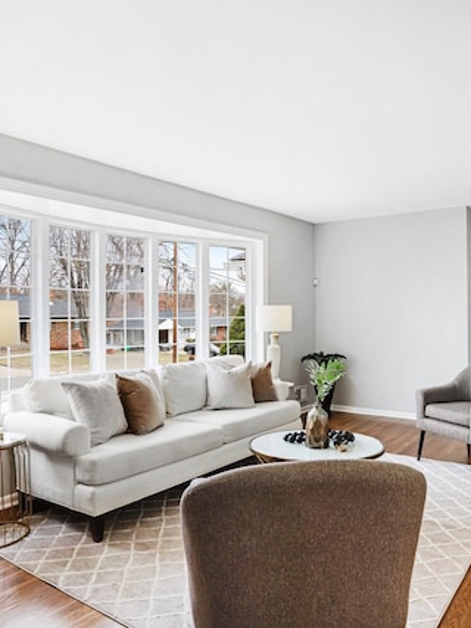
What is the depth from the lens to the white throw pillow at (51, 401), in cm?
339.1
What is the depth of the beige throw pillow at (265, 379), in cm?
466.0
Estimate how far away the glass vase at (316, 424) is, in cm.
324.2
